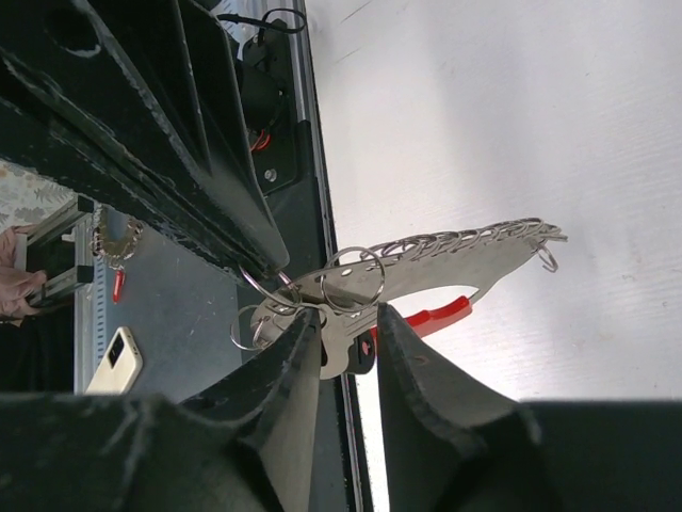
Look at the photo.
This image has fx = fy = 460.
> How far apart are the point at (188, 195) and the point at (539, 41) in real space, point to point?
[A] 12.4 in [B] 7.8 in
A
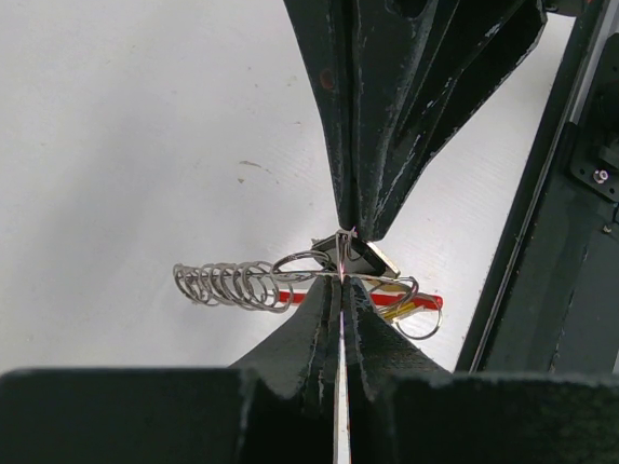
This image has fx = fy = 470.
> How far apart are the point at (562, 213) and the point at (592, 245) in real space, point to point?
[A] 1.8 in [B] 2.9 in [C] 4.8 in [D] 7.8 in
A
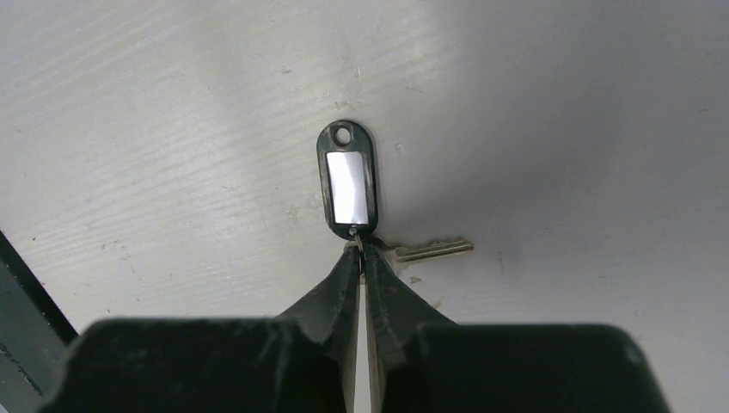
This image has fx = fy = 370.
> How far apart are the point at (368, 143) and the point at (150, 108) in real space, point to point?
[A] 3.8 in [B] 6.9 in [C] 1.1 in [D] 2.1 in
A
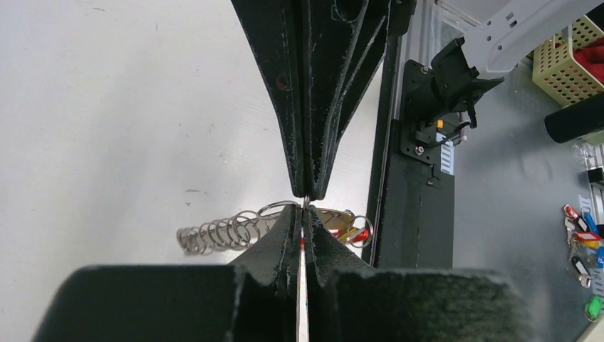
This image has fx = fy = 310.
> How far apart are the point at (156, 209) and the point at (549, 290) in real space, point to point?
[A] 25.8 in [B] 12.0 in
A
